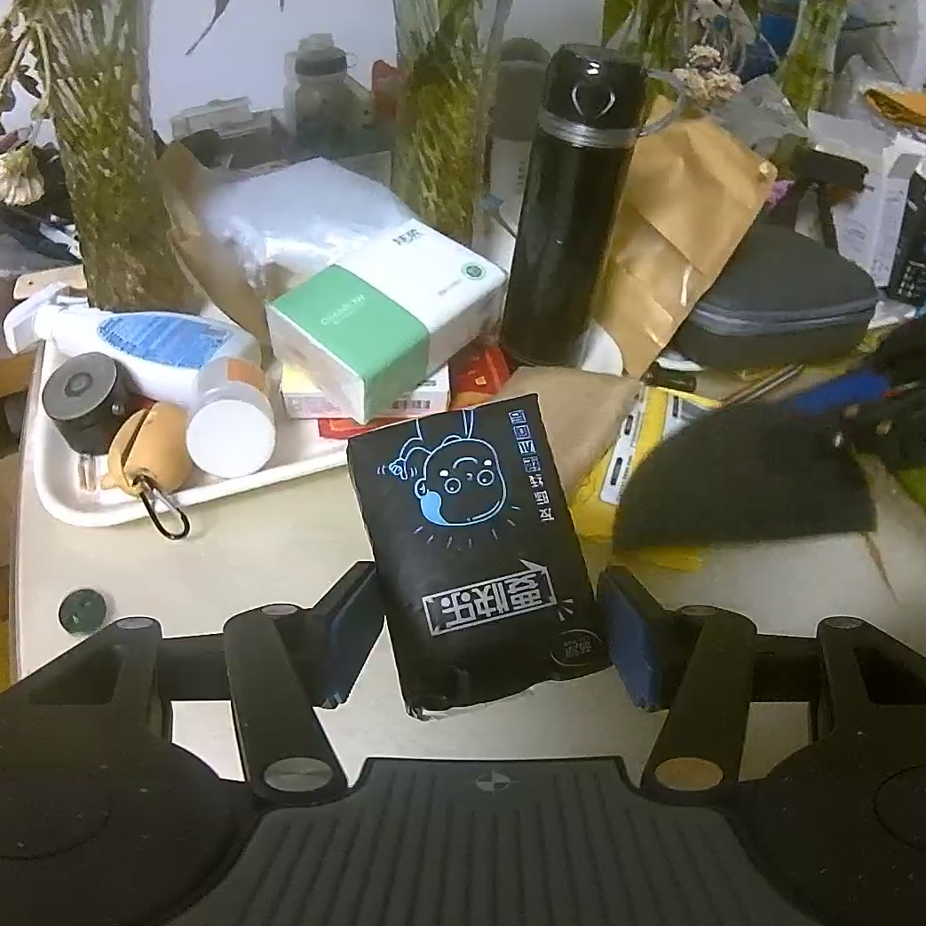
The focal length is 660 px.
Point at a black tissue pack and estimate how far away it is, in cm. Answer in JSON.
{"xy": [480, 545], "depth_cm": 14.4}
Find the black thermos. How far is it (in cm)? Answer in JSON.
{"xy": [569, 208], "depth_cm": 39.0}
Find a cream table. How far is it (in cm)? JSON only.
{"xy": [214, 573], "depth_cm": 34.2}
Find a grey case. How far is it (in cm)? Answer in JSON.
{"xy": [773, 296], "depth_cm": 47.1}
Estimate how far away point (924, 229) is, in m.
0.567
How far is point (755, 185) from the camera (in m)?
0.404
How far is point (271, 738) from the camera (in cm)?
6.6
